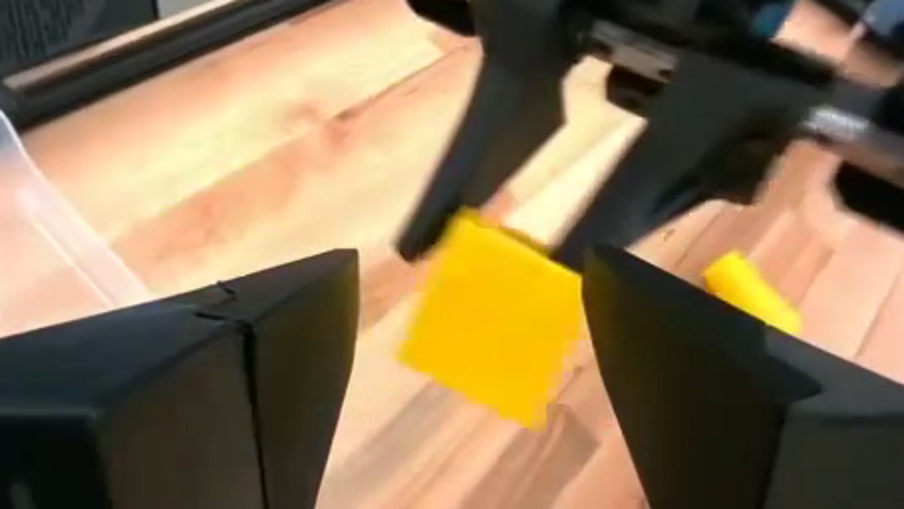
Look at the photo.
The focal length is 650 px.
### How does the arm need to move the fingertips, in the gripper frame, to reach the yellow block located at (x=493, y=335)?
right 7 mm / down 21 mm / forward 13 mm

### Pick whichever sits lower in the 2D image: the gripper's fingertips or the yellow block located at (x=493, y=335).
the yellow block located at (x=493, y=335)

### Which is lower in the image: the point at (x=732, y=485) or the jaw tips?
the point at (x=732, y=485)

